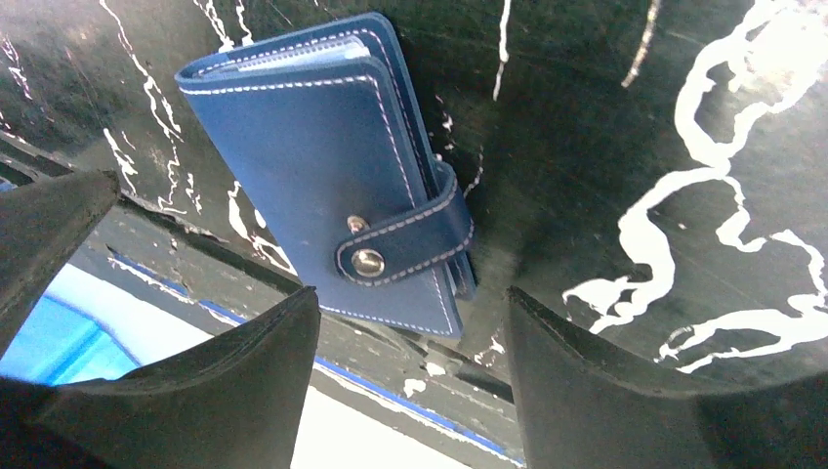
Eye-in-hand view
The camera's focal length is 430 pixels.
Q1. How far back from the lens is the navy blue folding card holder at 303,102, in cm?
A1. approx. 10.7 cm

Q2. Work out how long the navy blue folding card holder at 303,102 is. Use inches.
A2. approx. 4.3 in

